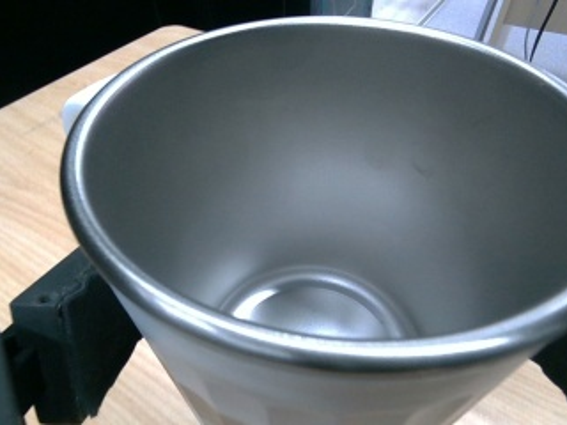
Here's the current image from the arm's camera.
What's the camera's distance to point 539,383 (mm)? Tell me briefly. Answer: Approximately 215 millimeters.
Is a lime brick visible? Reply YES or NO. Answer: NO
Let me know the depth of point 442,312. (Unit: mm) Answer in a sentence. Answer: The camera is 101 millimeters from point 442,312.
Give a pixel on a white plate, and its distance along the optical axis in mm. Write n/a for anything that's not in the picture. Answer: n/a
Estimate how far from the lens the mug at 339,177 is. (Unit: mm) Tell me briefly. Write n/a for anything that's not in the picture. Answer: 114 millimeters from the camera.
